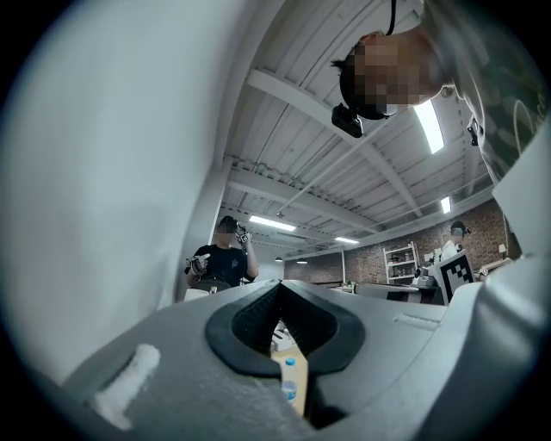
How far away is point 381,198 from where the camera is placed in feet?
9.041

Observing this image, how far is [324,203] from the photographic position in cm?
293.8

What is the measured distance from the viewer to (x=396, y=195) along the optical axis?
256.6 centimetres

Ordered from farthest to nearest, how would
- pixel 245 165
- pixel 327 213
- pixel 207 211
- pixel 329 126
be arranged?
pixel 327 213 > pixel 245 165 > pixel 207 211 > pixel 329 126

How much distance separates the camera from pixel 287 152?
192.9 cm

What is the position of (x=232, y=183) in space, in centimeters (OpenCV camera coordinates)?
(-76.7, -62.0, 213.7)

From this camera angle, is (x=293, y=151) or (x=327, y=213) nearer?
(x=293, y=151)

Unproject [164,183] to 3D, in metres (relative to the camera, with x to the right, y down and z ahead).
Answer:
(-0.597, -0.186, 0.552)

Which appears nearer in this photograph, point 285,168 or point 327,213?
point 285,168

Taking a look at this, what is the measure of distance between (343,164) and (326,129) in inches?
30.52

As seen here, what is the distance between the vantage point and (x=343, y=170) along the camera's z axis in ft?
7.096

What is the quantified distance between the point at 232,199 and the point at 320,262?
3.896 metres

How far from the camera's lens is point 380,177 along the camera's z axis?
2.131 meters

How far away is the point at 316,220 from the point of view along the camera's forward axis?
4171 mm

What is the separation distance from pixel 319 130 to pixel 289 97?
74.4 centimetres

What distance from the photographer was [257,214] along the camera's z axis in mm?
4005

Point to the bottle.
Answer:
(288, 380)

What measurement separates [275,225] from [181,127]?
271.4 centimetres
